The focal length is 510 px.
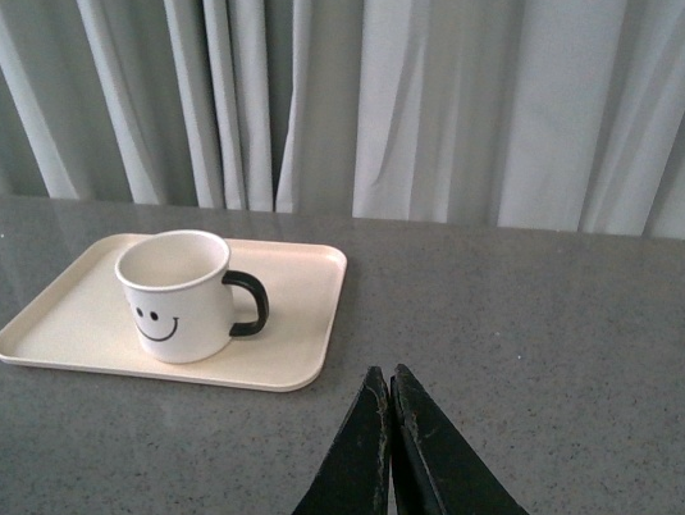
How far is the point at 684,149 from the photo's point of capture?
0.57 metres

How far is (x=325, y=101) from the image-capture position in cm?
62.7

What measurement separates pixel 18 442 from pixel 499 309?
43.5cm

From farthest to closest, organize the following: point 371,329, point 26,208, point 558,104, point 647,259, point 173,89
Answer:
point 26,208
point 173,89
point 647,259
point 558,104
point 371,329

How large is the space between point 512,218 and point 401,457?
2.020ft

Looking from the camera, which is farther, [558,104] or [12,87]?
[12,87]

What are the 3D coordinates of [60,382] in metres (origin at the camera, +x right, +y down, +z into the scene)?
(-0.241, 0.107, 0.434)

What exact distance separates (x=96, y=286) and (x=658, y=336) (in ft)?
1.90

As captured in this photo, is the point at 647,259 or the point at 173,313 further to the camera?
the point at 647,259

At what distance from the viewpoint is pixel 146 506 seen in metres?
0.33

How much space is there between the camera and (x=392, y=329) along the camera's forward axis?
0.49 metres

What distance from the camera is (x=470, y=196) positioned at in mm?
668

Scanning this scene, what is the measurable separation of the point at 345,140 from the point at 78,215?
1.267 feet

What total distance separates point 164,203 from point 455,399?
1.731ft

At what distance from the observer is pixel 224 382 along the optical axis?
41.9 cm

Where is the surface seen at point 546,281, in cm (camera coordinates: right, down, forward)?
(22.5, 2.6, 55.9)

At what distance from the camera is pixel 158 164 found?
72.8 cm

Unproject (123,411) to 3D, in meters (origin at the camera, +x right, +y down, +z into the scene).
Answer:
(-0.175, 0.124, 0.405)

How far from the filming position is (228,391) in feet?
1.39

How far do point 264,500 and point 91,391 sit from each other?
187mm

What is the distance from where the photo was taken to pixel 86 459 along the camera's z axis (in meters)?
0.37

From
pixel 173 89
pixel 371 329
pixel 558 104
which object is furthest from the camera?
pixel 173 89

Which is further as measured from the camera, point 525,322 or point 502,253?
point 502,253
